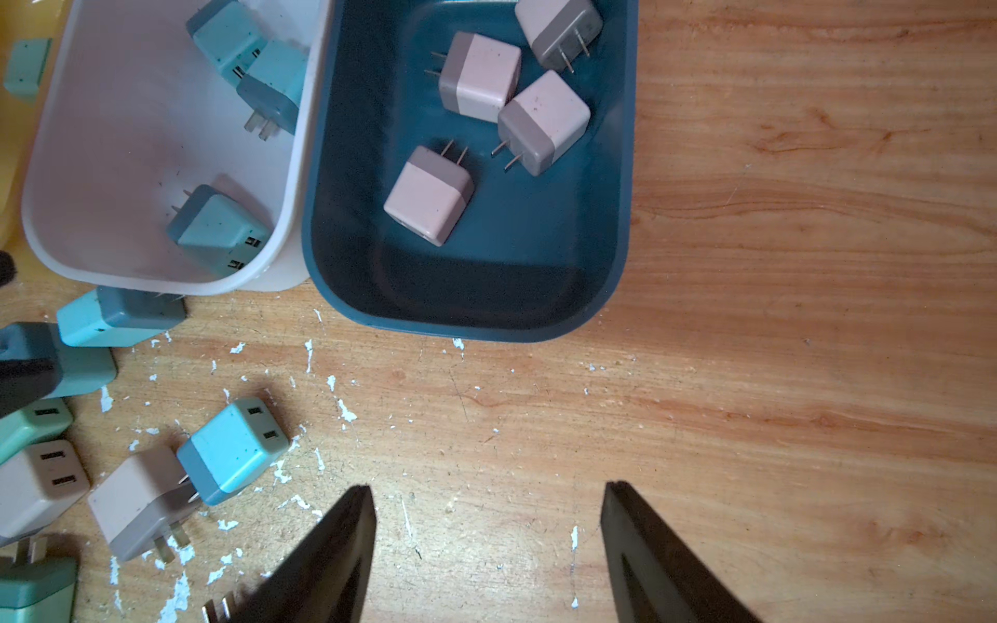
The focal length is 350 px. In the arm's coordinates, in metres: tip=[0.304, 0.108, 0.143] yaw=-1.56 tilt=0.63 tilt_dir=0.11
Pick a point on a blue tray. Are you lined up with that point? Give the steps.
Blue tray: pixel (486, 281)
Where the gripper would land if lowered vertically: (504, 424)
Gap right in the picture ≈ -0.012 m
Gap up in the picture ≈ 0.087 m
Picture right, in the arm's axes = (cos(yaw), sin(yaw)) = (cos(-1.56), sin(-1.56)) = (0.011, -1.000)
Picture up, in the arm's axes = (-sin(yaw), cos(yaw)) = (1.000, 0.011)
Move = gap right × picture right + gap up × picture up = -0.012 × (0.011, -1.000) + 0.087 × (1.000, 0.011) = (0.087, 0.013) m
Goal = tip + move = (0.304, 0.108) + (0.087, 0.013) = (0.391, 0.121) m
Distance to move = √(0.087² + 0.013²) = 0.088 m
Lined up (within 0.02 m)? 0.088 ≥ 0.02, so no
